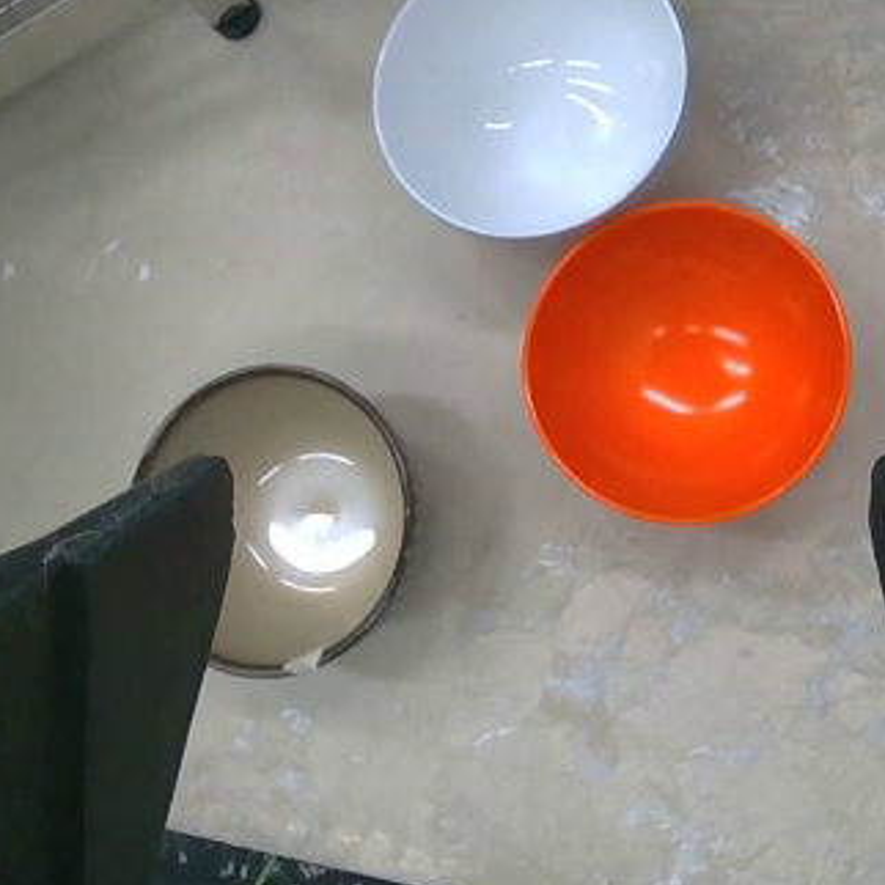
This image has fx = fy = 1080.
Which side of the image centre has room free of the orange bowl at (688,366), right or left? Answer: Left
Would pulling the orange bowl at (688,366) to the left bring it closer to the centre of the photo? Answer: Yes
